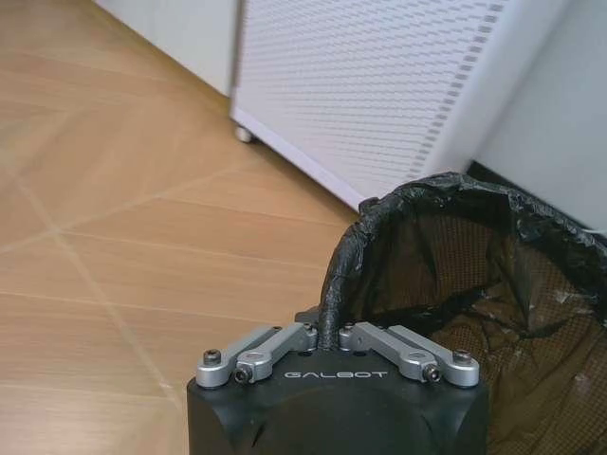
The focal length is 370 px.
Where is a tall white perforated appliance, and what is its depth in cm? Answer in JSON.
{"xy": [377, 94], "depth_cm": 68.6}
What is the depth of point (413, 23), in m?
0.591
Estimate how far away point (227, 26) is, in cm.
92.5
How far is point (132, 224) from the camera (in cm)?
74.8
